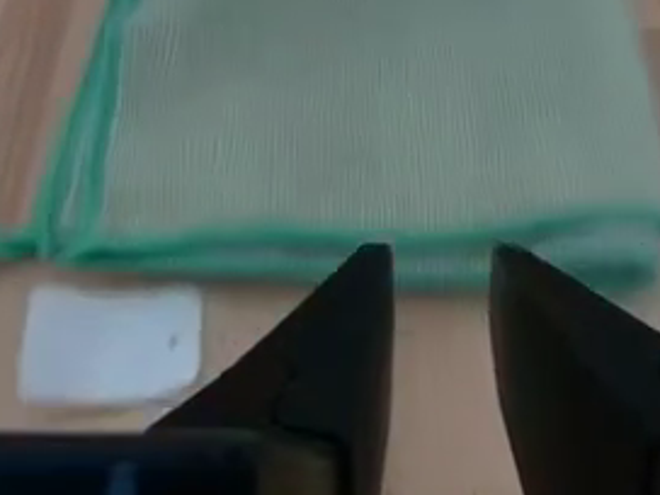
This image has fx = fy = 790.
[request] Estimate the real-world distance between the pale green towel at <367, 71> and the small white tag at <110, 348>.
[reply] The distance separating the pale green towel at <367, 71> and the small white tag at <110, 348> is roughly 12cm.
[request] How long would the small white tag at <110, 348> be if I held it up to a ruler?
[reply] The physical length of the small white tag at <110, 348> comes to roughly 5cm.
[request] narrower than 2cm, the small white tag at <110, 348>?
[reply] no
